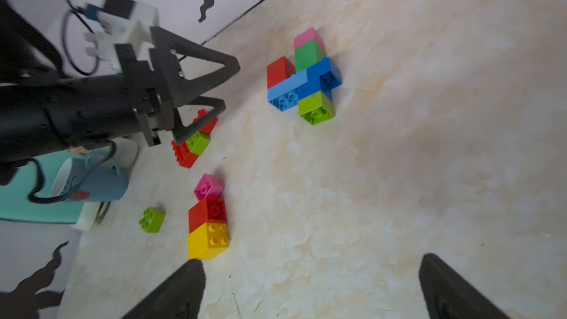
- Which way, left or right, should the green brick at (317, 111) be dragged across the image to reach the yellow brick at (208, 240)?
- Left
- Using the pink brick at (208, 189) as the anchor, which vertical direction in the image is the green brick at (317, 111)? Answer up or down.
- Up
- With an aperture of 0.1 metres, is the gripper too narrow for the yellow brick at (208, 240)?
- No
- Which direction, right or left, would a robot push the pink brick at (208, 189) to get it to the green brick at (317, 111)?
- Right
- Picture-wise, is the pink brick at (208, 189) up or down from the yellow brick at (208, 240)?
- Up
